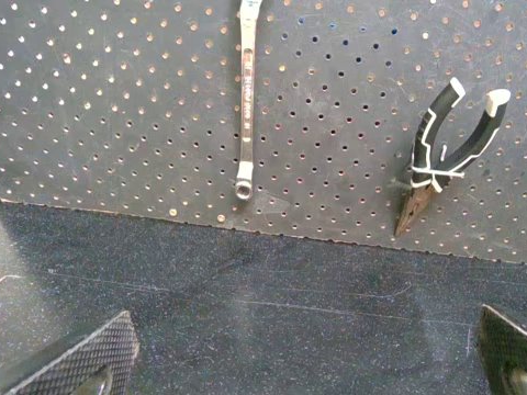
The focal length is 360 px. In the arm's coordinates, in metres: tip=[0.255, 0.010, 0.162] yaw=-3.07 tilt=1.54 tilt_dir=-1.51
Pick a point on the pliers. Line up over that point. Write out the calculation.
Pliers: pixel (430, 177)
Going straight down, the gripper lands: below the picture
Gap right in the picture: about 0.109 m
Gap up in the picture: about 0.221 m
Picture right, in the arm's axes = (cos(yaw), sin(yaw)) = (cos(-3.07), sin(-3.07)) = (-0.997, -0.072)
Picture up, in the arm's axes = (-sin(yaw), cos(yaw)) = (0.072, -0.997)
Move = gap right * picture right + gap up * picture up = 0.109 * (-0.997, -0.072) + 0.221 * (0.072, -0.997) = (-0.093, -0.228) m
Goal = tip + move = (0.255, 0.010) + (-0.093, -0.228) = (0.162, -0.218) m
Distance to move = sqrt((-0.093)^2 + (-0.228)^2) = 0.246 m
Lined up already (within 0.02 m)? 0.246 >= 0.02, so no
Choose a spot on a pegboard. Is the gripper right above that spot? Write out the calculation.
Pegboard: pixel (99, 80)
Going straight down, the gripper lands: below the picture
Gap right in the picture: about -0.198 m
Gap up in the picture: about 0.258 m
Picture right, in the arm's axes = (cos(yaw), sin(yaw)) = (cos(-3.07), sin(-3.07)) = (-0.997, -0.072)
Picture up, in the arm's axes = (-sin(yaw), cos(yaw)) = (0.072, -0.997)
Move = gap right * picture right + gap up * picture up = -0.198 * (-0.997, -0.072) + 0.258 * (0.072, -0.997) = (0.216, -0.243) m
Goal = tip + move = (0.255, 0.010) + (0.216, -0.243) = (0.471, -0.233) m
Distance to move = sqrt(0.216^2 + (-0.243)^2) = 0.325 m
Lined up (within 0.02 m)? 0.325 >= 0.02, so no
